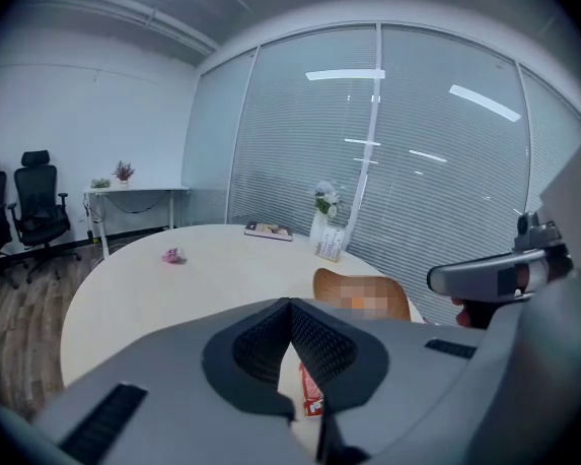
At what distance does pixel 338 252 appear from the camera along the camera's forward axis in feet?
2.089

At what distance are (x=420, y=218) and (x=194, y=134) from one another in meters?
2.347

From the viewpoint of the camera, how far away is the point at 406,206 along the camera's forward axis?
2.360 feet

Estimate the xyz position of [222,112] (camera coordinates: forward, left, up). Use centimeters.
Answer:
(121.5, 68.5, 121.1)

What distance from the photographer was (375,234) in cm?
82.7

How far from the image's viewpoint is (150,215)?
1540 millimetres

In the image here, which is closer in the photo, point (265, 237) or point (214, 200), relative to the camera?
point (265, 237)

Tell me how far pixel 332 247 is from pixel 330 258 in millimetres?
49

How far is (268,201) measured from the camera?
3.731 feet

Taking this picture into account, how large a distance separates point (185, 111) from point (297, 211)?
2.086m

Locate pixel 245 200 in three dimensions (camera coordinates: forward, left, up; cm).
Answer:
(124.6, 37.7, 26.9)

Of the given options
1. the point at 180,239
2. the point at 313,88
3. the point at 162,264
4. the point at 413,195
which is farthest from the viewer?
the point at 313,88

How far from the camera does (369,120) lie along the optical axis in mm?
708

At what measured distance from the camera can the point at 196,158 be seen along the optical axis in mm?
1519

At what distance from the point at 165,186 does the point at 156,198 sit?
0.646ft

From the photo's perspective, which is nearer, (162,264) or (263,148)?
(162,264)

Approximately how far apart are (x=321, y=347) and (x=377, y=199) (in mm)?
895

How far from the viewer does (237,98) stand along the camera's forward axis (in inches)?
43.31

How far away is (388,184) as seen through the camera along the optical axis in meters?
0.742

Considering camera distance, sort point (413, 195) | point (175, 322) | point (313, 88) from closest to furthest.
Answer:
point (175, 322), point (413, 195), point (313, 88)

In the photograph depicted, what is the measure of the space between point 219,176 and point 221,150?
25.2cm

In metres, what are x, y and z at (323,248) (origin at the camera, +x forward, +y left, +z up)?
(0.660, -0.146, -0.069)

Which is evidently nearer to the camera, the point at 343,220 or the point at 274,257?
the point at 274,257
